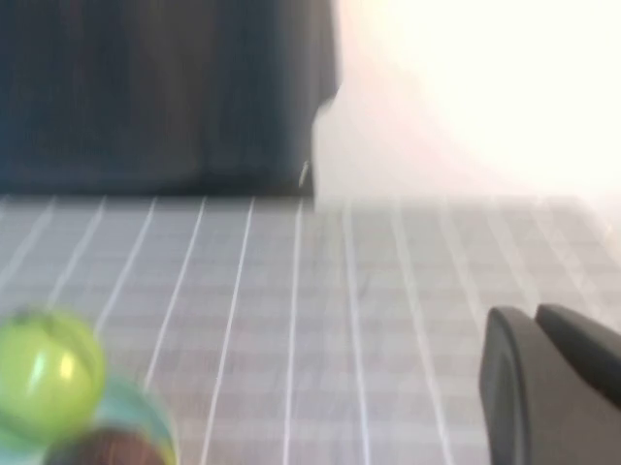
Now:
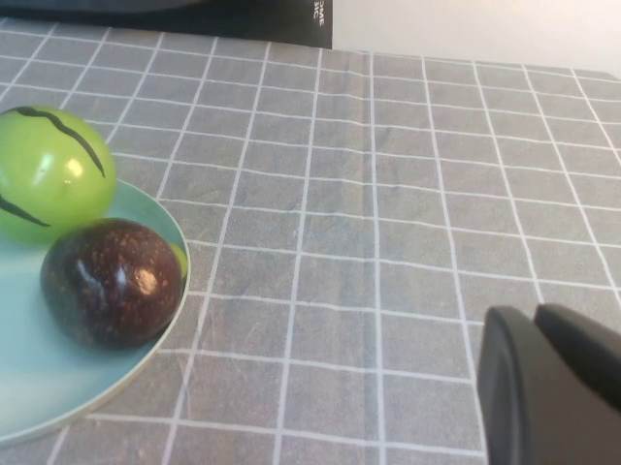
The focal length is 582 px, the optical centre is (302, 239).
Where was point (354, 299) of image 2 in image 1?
out of view
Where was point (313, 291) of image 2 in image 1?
out of view
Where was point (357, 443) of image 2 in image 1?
out of view
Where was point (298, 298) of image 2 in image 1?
out of view
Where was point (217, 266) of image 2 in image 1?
[207, 454]
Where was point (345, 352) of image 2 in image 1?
out of view
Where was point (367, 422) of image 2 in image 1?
out of view
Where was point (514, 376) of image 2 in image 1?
on the gripper
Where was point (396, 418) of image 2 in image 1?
out of view
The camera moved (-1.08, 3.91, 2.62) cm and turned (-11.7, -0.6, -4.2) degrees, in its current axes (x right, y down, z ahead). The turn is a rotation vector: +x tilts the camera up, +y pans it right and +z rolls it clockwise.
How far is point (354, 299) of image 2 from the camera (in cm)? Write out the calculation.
Match in image 1: out of view, so can't triangulate
Depth by eye ≈ 38.4 cm
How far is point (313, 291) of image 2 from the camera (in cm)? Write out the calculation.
Match in image 1: out of view, so can't triangulate
Depth by eye ≈ 38.6 cm
